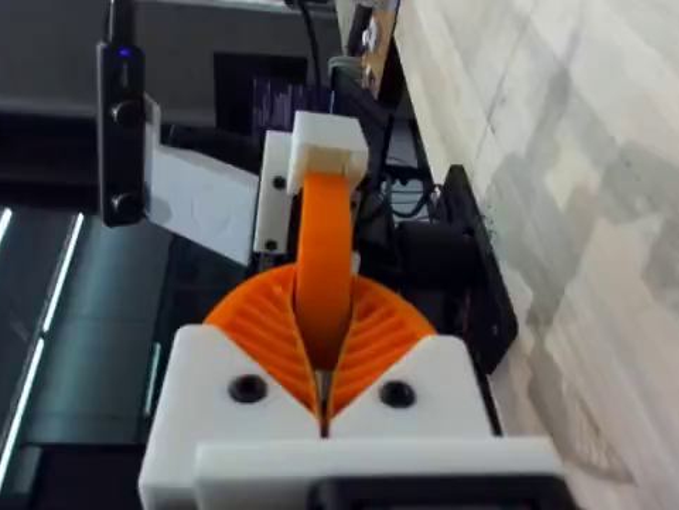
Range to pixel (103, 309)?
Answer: Close to 333.3 centimetres.
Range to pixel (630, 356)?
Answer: Close to 27.1 centimetres.
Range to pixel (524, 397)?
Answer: Close to 37.3 centimetres.
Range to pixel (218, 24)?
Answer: Close to 298.8 centimetres.
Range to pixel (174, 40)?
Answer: Close to 300.9 centimetres.
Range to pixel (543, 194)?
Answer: Close to 36.0 centimetres.
